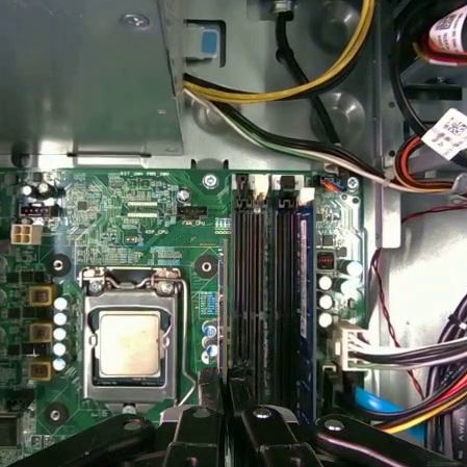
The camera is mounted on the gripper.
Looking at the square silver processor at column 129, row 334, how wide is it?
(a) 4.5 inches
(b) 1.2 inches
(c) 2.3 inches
(b)
